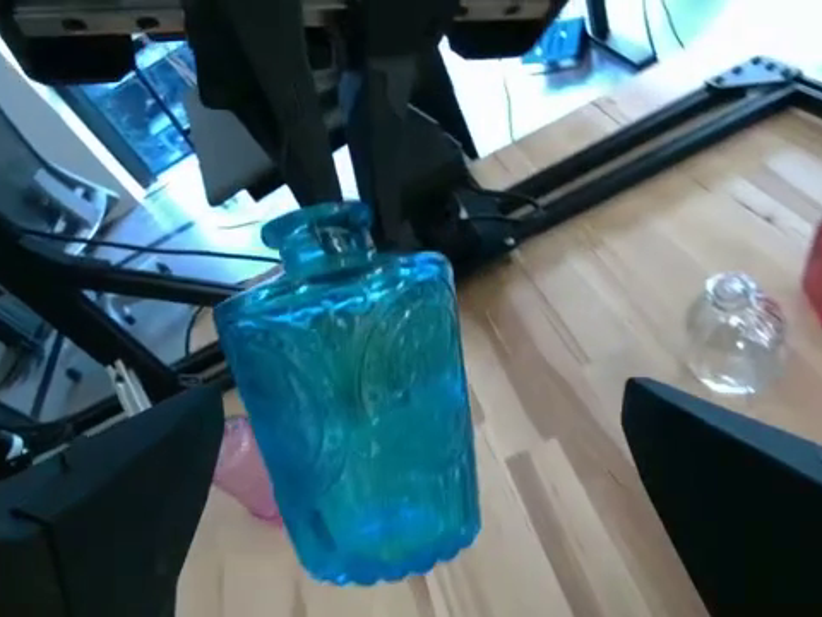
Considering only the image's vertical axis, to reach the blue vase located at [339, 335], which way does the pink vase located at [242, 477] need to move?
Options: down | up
up
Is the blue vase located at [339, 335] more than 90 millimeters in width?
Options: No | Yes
No
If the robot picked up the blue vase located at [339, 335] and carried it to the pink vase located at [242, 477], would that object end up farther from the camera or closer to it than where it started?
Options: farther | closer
farther
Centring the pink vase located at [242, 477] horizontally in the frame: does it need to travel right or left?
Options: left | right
right
